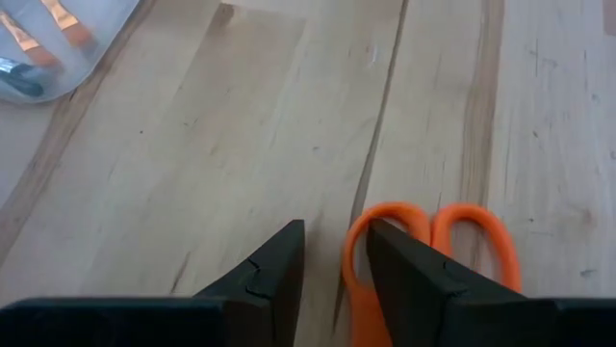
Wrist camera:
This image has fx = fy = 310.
### How far ahead of the fingertips, in the direction they point, is the thin brush located at 75,32?
Approx. 0.044 metres.

### Looking at the image, how far left or right of the fingertips is the thin brush located at 75,32?
Left: 0.108 metres.

### In the camera on the hand, the thin brush located at 75,32 is how much up or down from the gripper center line?
Up: 0.068 metres.

